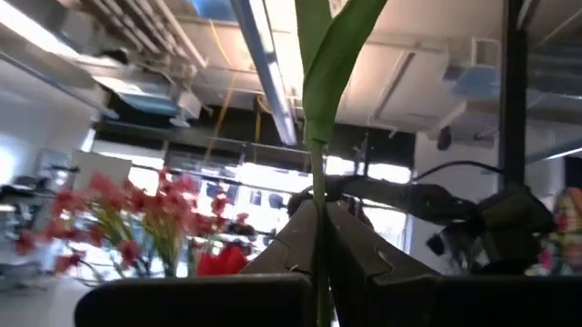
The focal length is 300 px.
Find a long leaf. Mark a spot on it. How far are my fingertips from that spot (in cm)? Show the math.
Where the fingertips would meet: pixel (321, 217), depth: about 11.0 cm
Long leaf: pixel (328, 74), depth: about 10.8 cm
Ahead = object depth - fingertip depth = 10.8 - 11.0 = -0.2 cm
Right of the fingertips: about 0.3 cm
Down from the fingertips: about -5.3 cm
Distance = sqrt(ahead^2 + right^2 + down^2) = sqrt((-0.2)^2 + 0.3^2 + (-5.3)^2) = 5.3 cm
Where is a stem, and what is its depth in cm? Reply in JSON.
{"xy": [320, 181], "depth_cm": 10.6}
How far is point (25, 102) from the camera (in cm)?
369.7
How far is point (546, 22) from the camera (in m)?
2.339
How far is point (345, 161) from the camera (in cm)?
476.5
